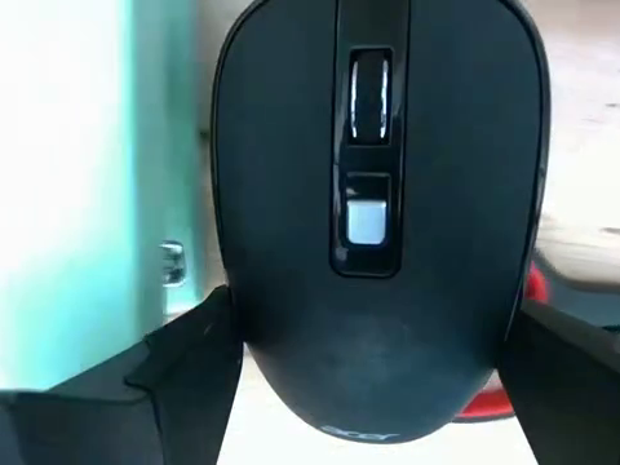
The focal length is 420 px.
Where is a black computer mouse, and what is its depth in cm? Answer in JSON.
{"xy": [376, 206], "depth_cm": 7.8}
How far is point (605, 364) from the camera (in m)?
0.065
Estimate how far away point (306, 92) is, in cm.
7.5
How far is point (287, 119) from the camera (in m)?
0.077
